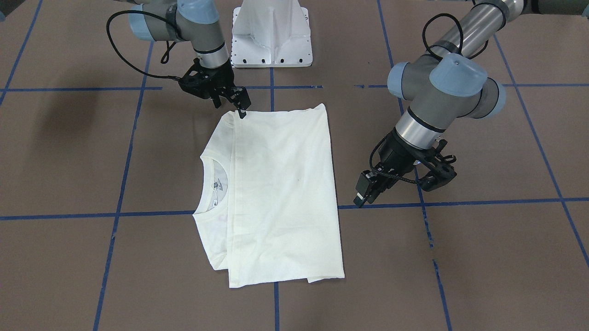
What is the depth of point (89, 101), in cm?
95.1
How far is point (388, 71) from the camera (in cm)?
105.3
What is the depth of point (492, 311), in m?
0.753
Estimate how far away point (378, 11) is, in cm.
116.9
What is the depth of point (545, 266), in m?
0.808
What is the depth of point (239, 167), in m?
0.874
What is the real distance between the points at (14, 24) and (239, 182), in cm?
96.5
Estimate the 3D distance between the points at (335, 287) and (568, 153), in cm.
81.9
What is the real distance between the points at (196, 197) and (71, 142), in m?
0.398
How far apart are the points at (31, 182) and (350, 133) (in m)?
0.878
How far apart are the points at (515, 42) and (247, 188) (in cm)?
107.7
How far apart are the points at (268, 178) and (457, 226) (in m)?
0.519
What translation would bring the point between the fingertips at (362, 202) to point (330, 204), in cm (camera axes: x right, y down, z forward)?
-5.5, 2.0, 13.9
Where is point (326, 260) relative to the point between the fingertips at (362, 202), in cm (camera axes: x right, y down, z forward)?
-7.1, 15.1, 8.1
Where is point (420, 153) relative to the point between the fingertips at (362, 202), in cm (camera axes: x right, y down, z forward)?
7.1, -10.0, -14.0
